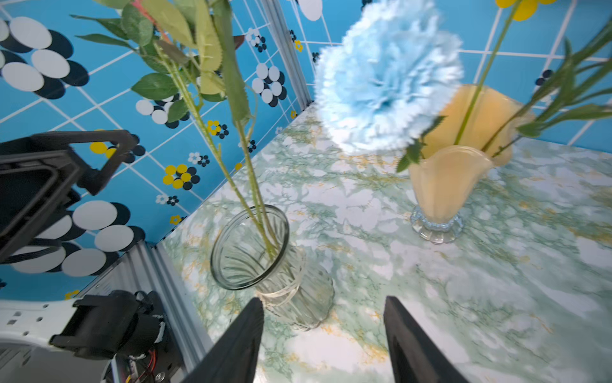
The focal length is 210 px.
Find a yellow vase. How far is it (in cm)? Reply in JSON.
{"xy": [445, 177], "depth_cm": 25.9}
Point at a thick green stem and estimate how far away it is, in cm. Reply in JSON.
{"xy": [472, 102], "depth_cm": 28.0}
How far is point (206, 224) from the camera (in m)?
0.590
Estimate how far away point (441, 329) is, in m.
0.317
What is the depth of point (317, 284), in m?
0.340
